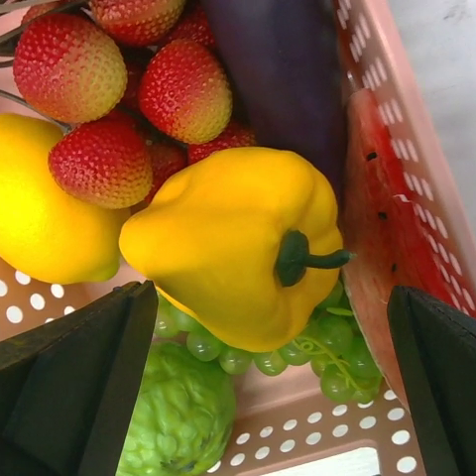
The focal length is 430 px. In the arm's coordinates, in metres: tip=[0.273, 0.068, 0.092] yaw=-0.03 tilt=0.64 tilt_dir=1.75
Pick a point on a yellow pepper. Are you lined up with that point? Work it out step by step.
Yellow pepper: at (231, 240)
Spot straight below the gripper: (270, 290)
Gap right in the picture: about -0.011 m
Gap up in the picture: about 0.019 m
Picture right, in the arm's axes = (cos(yaw), sin(yaw)) = (cos(-0.03), sin(-0.03)) = (1.000, -0.030)
Picture up, in the arm's axes = (-sin(yaw), cos(yaw)) = (0.030, 1.000)
Move = gap right * picture right + gap up * picture up = -0.011 * (1.000, -0.030) + 0.019 * (0.030, 1.000) = (-0.010, 0.019) m
New position = tip + move = (0.273, 0.068) + (-0.010, 0.019) = (0.263, 0.087) m
Length of the move = sqrt((-0.010)^2 + 0.019^2) = 0.021 m
Lined up (within 0.02 m)? 0.021 >= 0.02, so no
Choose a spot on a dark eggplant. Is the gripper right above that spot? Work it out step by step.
Dark eggplant: at (275, 35)
Spot straight below the gripper: (270, 290)
Gap right in the picture: about -0.002 m
Gap up in the picture: about 0.086 m
Picture right, in the arm's axes = (cos(yaw), sin(yaw)) = (cos(-0.03), sin(-0.03)) = (1.000, -0.030)
Picture up, in the arm's axes = (-sin(yaw), cos(yaw)) = (0.030, 1.000)
Move = gap right * picture right + gap up * picture up = -0.002 * (1.000, -0.030) + 0.086 * (0.030, 1.000) = (0.001, 0.086) m
New position = tip + move = (0.273, 0.068) + (0.001, 0.086) = (0.274, 0.154) m
Length of the move = sqrt(0.001^2 + 0.086^2) = 0.086 m
Lined up (within 0.02 m)? 0.086 >= 0.02, so no
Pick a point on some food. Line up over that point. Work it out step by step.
Food: at (53, 235)
Spot straight below the gripper: (270, 290)
Gap right in the picture: about -0.102 m
Gap up in the picture: about 0.008 m
Picture right, in the arm's axes = (cos(yaw), sin(yaw)) = (cos(-0.03), sin(-0.03)) = (1.000, -0.030)
Picture up, in the arm's axes = (-sin(yaw), cos(yaw)) = (0.030, 1.000)
Move = gap right * picture right + gap up * picture up = -0.102 * (1.000, -0.030) + 0.008 * (0.030, 1.000) = (-0.102, 0.011) m
New position = tip + move = (0.273, 0.068) + (-0.102, 0.011) = (0.171, 0.079) m
Length of the move = sqrt((-0.102)^2 + 0.011^2) = 0.103 m
Already lined up (within 0.02 m)? 0.103 >= 0.02, so no
